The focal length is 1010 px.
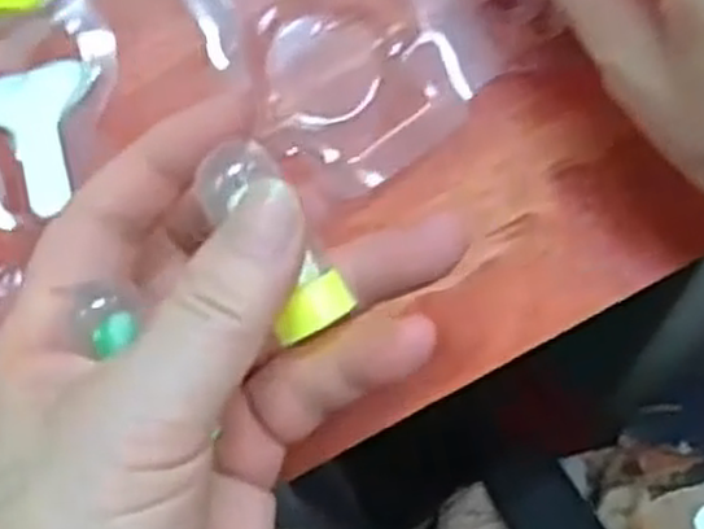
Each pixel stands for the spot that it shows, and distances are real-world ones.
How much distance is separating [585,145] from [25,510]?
184mm

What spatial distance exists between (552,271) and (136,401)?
14.3 centimetres

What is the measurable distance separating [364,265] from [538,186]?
8.3 cm

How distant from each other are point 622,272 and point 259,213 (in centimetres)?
12.8

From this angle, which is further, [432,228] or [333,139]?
[333,139]

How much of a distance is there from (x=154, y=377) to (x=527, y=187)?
14.1 cm

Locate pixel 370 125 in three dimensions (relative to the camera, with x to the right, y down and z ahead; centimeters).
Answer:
(0.4, -3.8, 28.6)

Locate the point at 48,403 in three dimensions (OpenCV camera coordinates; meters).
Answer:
(-0.061, 0.028, 0.197)

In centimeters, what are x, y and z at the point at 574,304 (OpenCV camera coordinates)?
(6.1, 1.1, 29.4)

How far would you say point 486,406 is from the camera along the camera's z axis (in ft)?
2.040

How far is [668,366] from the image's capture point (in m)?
0.459

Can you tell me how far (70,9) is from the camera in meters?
0.285

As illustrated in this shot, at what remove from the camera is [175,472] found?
0.625ft

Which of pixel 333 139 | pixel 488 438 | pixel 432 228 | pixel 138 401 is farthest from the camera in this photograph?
pixel 488 438

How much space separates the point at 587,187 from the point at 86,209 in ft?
0.470

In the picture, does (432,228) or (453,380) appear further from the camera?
(453,380)

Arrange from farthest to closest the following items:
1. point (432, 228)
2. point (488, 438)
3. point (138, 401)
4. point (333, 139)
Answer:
point (488, 438) > point (333, 139) > point (432, 228) > point (138, 401)

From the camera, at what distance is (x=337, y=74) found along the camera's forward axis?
0.289m

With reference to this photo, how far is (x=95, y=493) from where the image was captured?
18.2 cm

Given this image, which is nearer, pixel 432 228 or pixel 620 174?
pixel 432 228

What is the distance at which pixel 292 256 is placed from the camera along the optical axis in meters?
0.206

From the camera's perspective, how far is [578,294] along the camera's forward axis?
294 mm

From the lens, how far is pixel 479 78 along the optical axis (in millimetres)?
291
